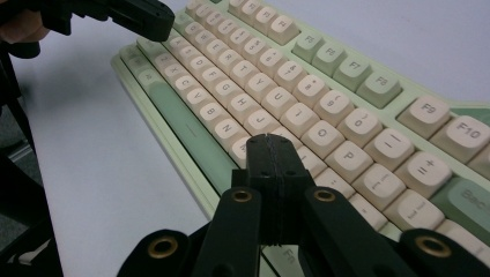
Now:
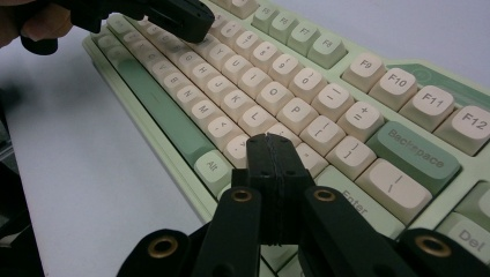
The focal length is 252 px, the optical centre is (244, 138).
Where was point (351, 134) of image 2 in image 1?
[413, 188]
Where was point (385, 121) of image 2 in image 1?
[453, 176]
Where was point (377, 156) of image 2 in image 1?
[445, 216]
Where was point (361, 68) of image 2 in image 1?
[422, 113]
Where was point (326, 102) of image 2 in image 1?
[384, 149]
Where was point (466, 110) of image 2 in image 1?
out of view
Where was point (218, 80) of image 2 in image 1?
[260, 114]
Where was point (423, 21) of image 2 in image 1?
[478, 51]
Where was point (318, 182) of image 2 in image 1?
hidden
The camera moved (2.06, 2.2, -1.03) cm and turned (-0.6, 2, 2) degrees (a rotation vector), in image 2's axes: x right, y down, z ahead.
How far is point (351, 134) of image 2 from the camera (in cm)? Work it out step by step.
Same point in image 1: (413, 188)
Lens distortion: small
With the camera's turn undone = (413, 188) rotated by (0.6, -2, -2) degrees = (402, 179)
Shift in x = 402 - 351 = 51 px
Pixels from centre = 402 - 244 = 158 px
Depth = (focal length * move right - pixels from centre * move ahead) / shift = (252 * 2.06 - 158 * (-1.03)) / 51 = (519.12 - (-162.74)) / 51 = 681.86 / 51 = 13.4 cm
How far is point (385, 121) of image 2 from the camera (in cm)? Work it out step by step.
Same point in image 1: (453, 176)
Lens distortion: small
With the camera's turn undone = (453, 176) rotated by (0.6, -2, -2) degrees = (439, 165)
Shift in x = 439 - 385 = 54 px
Pixels from centre = 439 - 244 = 195 px
Depth = (focal length * move right - pixels from centre * move ahead) / shift = (252 * 2.06 - 195 * (-1.03)) / 54 = (519.12 - (-200.85)) / 54 = 719.97 / 54 = 13.3 cm
